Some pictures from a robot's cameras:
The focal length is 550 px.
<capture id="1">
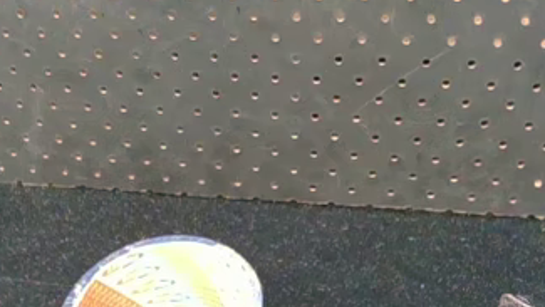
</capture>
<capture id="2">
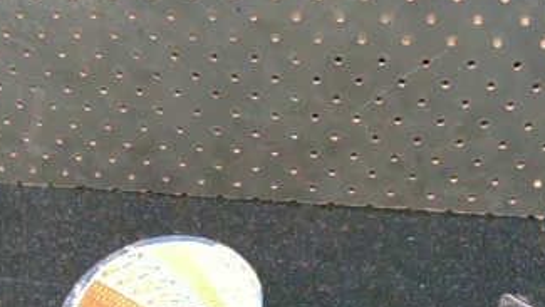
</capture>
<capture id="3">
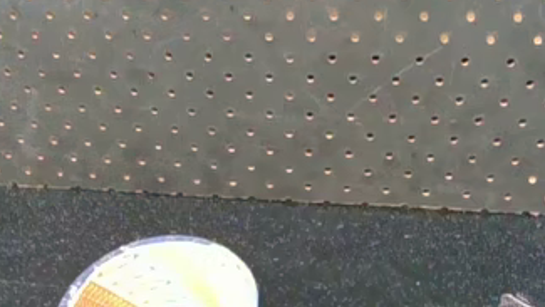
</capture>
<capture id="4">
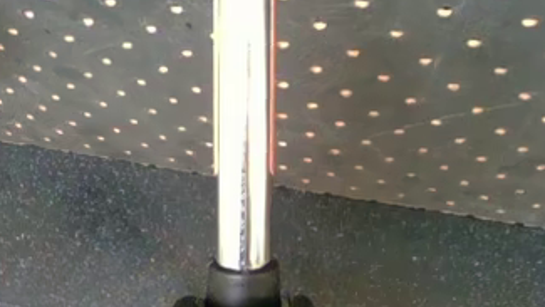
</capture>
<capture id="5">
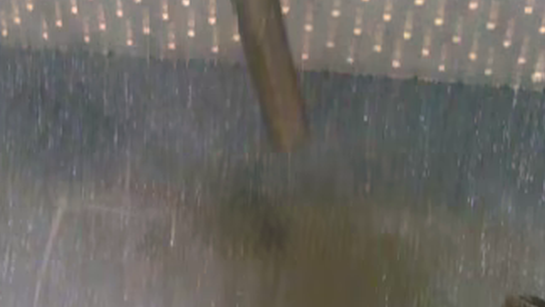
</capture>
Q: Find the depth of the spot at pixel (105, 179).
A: About 30.3 cm.
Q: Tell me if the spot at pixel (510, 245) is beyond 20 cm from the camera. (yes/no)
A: Yes.
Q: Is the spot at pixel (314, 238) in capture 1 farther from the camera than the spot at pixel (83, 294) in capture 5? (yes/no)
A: Yes.
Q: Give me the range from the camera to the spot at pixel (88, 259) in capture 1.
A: About 34.0 cm.
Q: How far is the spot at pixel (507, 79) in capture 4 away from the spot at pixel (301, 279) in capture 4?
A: About 15.4 cm.
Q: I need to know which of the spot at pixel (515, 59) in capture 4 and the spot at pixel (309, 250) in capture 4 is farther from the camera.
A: The spot at pixel (309, 250) in capture 4.
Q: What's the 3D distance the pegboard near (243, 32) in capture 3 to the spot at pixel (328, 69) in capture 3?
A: About 5.6 cm.
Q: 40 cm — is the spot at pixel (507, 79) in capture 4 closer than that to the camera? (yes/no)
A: Yes.
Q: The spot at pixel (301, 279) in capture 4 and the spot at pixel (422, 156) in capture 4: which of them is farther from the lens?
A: The spot at pixel (301, 279) in capture 4.
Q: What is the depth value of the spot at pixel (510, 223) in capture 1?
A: About 36.6 cm.
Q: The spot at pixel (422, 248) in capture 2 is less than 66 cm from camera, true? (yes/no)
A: Yes.
